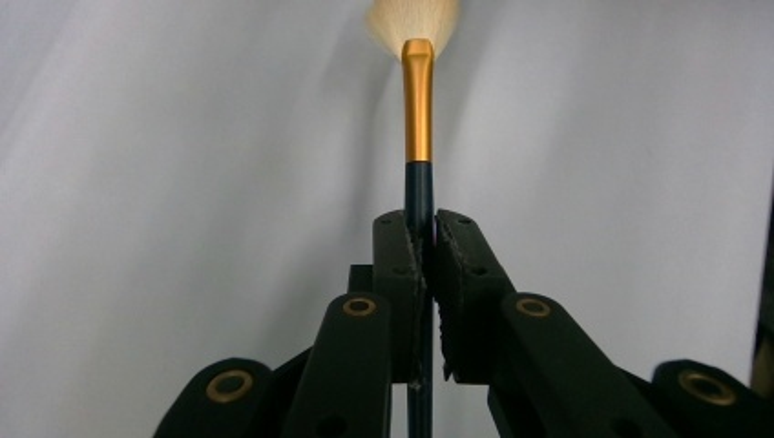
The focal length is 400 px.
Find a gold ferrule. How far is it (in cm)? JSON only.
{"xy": [417, 57], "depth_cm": 9.3}
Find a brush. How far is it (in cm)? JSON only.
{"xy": [409, 22], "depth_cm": 9.4}
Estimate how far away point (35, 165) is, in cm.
13.1
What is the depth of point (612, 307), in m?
0.141
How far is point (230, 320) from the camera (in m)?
0.129
